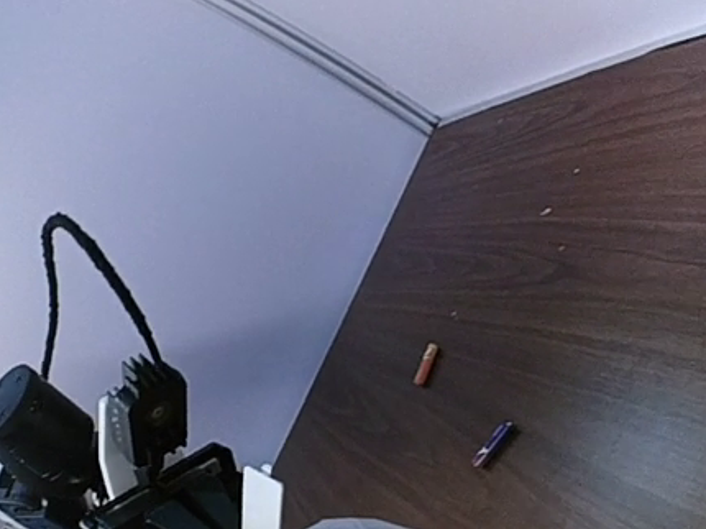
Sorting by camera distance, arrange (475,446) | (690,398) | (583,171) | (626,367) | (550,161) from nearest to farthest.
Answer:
(690,398) → (626,367) → (475,446) → (583,171) → (550,161)

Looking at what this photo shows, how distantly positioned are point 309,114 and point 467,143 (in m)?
0.265

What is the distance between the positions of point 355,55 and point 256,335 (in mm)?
457

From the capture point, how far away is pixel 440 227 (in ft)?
2.243

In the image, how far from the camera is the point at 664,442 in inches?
11.30

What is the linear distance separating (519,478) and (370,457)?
0.737 feet

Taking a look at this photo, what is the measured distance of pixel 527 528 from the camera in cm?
34.4

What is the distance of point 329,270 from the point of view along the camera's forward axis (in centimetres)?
86.5

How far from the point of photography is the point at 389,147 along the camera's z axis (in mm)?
904

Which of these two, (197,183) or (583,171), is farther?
(197,183)

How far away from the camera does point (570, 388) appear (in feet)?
1.238

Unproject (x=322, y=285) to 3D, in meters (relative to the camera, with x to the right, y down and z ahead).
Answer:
(-0.047, 0.032, 0.862)

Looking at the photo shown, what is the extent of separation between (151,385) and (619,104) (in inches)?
18.26

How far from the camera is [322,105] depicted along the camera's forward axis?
2.833 feet

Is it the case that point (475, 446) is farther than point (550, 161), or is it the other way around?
point (550, 161)

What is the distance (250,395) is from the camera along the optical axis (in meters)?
0.821

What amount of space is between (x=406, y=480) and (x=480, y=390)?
0.114 metres

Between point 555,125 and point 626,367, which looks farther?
point 555,125

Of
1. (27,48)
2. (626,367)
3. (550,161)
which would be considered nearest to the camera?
(626,367)

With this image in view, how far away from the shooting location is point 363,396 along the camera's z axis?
64.6 centimetres

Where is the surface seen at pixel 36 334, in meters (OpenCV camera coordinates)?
(-0.455, 0.098, 0.710)

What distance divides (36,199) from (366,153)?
1.690ft

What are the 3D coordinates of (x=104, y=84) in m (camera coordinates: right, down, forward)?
(-0.367, -0.268, 0.741)
